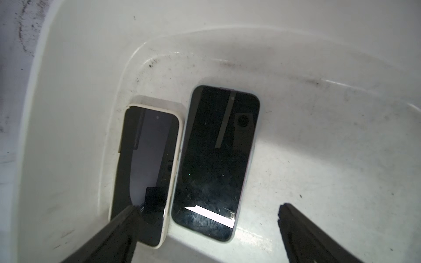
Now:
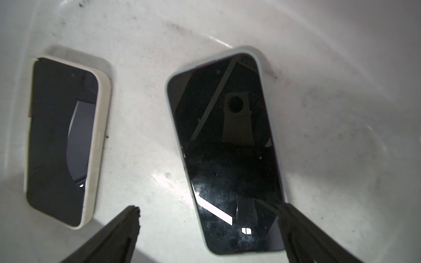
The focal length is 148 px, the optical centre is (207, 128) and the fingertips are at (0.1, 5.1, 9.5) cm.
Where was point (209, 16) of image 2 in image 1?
[255, 52]
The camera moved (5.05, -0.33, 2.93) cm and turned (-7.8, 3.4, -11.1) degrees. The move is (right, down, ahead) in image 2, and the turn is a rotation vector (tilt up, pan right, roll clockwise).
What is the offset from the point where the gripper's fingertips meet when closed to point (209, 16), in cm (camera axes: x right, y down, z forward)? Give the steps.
Match in image 1: (255, 52)
Lens distortion: small
With the camera's turn undone = (255, 52) rotated by (7.8, -3.4, 11.1) degrees = (265, 37)
Disparity in x = 265 - 209 = 56 px
Pixels from centre = 265 - 207 = 58 px
Depth = (focal length · move right - pixels from centre · move ahead) / disparity = (148 · 5.05 - 58 · 2.93) / 56 = (747.4 - 169.94) / 56 = 577.46 / 56 = 10.3 cm
Right of the camera ≈ 0.1 cm
Down from the camera ≈ -7.3 cm
Offset = (right, down, depth) - fingertips = (0.1, -7.3, 10.3) - (0.1, 5.1, 9.5) = (0.0, -12.4, 0.8) cm
Between the fingers? no
